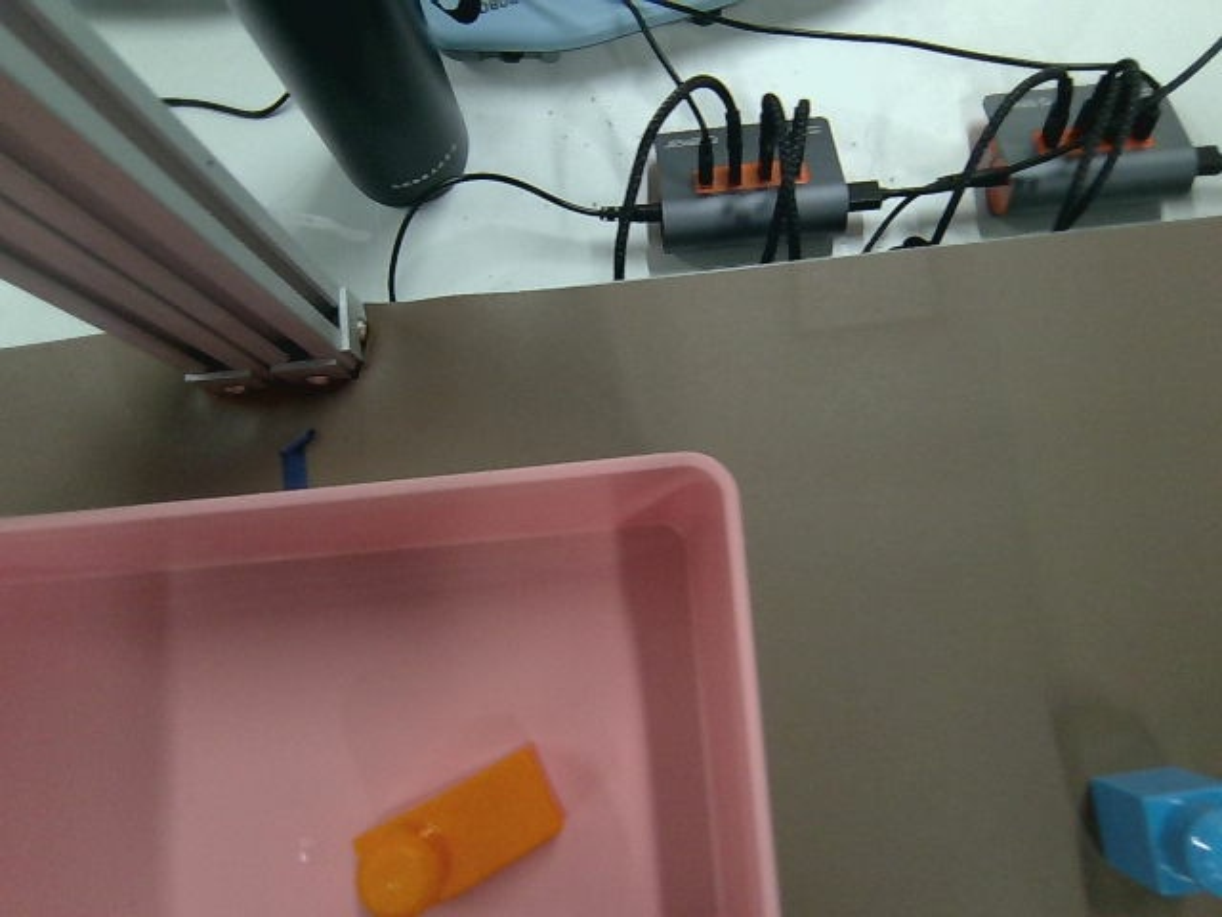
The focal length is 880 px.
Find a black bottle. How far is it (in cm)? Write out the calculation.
Position in the image: (363, 98)
Opposite edges: (305, 116), (428, 35)
Apparent span = √((428 − 305)² + (116 − 35)²) = 147 px
True span ≈ 6.9 cm
Distance from the camera = focal length × true span / apparent span = 880 × 6.9 / 147 = 41.3 cm
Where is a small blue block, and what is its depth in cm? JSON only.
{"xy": [1163, 851], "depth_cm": 28.7}
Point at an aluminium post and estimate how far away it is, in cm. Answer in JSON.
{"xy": [172, 268], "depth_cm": 25.2}
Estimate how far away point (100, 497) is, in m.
0.360
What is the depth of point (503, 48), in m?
0.484
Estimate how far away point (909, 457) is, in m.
0.350
